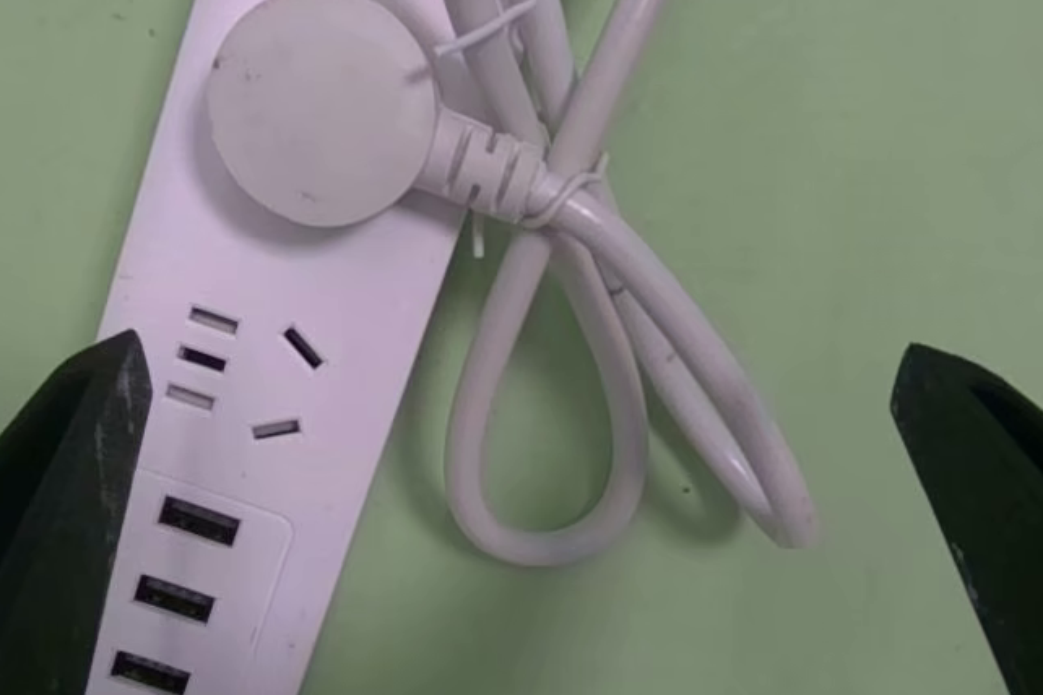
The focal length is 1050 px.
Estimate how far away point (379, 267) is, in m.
0.168
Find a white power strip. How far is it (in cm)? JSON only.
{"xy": [275, 310], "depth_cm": 17.0}
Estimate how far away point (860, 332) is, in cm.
19.3
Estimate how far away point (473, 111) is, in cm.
16.5
